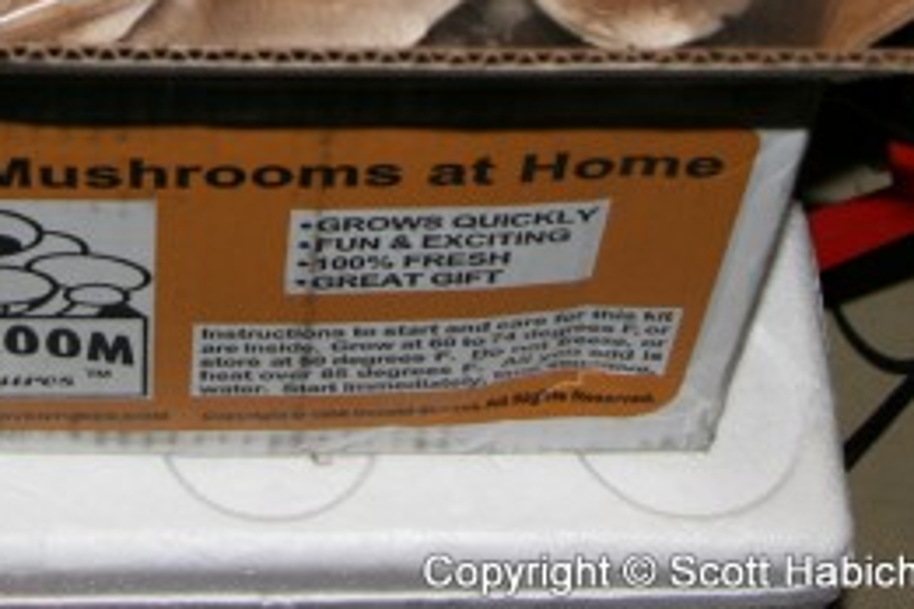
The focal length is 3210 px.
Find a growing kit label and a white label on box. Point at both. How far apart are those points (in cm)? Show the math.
Growing kit label: pixel (222, 271), depth ≈ 84.5 cm
White label on box: pixel (442, 246), depth ≈ 84.0 cm
Gap in the image plane ≈ 5.8 cm
Depth gap = 84.5 - 84.0 = 0.5 cm
Distance = √(gap in the image plane² + depth gap²) = √(5.8² + 0.5²) = 5.8 cm
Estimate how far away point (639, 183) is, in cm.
82.8
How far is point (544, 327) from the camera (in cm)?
87.2
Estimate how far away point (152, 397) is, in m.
0.888
